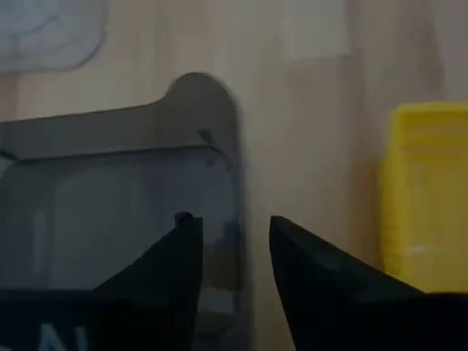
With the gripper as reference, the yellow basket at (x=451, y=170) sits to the right.
